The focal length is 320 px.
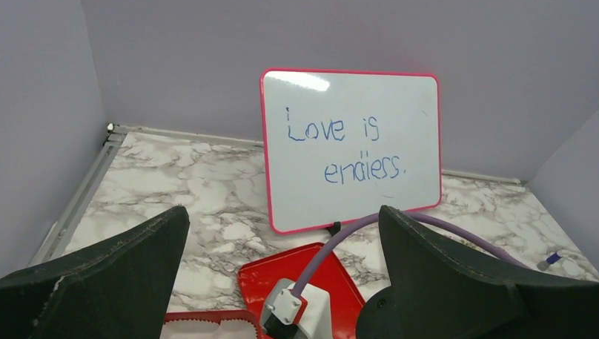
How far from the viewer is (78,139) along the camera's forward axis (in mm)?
623

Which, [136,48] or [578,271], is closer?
[136,48]

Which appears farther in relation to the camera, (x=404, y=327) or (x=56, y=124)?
(x=56, y=124)

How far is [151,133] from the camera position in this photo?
742 millimetres

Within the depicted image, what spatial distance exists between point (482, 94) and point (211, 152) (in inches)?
25.90

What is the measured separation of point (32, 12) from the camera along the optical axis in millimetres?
453

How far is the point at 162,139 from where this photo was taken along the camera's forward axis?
2.400 feet

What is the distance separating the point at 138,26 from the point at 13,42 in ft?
0.747

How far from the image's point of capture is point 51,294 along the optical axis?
64 mm

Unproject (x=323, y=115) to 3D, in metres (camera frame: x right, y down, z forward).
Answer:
(0.045, -0.102, 0.610)

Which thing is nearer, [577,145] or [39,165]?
[39,165]

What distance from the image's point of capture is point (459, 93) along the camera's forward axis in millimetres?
764

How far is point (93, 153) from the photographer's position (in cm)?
68.6

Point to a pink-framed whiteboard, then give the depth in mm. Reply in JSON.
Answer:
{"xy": [352, 150], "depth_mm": 639}

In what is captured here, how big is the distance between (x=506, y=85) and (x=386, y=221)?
0.804 meters

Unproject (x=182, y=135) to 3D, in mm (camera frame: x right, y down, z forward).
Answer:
(-276, -80, 757)

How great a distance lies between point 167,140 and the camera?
0.730m

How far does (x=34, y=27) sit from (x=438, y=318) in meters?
0.616

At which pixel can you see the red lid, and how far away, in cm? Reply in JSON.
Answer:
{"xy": [262, 280], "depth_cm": 52.9}

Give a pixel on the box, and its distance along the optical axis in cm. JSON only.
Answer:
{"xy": [202, 314], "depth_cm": 44.3}
